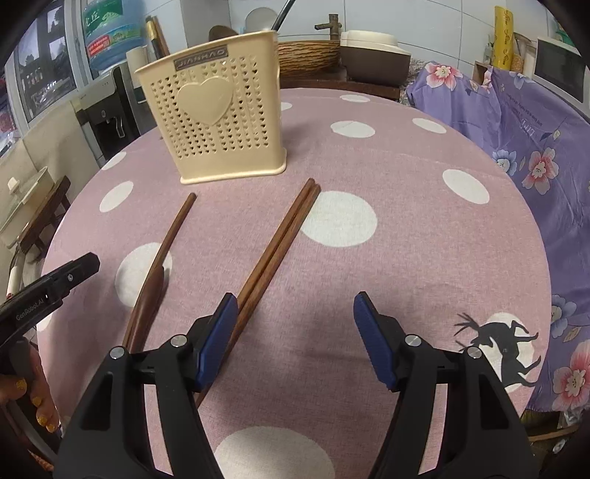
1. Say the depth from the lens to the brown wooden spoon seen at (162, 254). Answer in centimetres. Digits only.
17.8
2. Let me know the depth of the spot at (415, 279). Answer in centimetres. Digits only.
15.1
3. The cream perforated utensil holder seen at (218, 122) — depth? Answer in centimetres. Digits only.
19.3
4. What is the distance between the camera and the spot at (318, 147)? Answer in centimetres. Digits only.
28.1
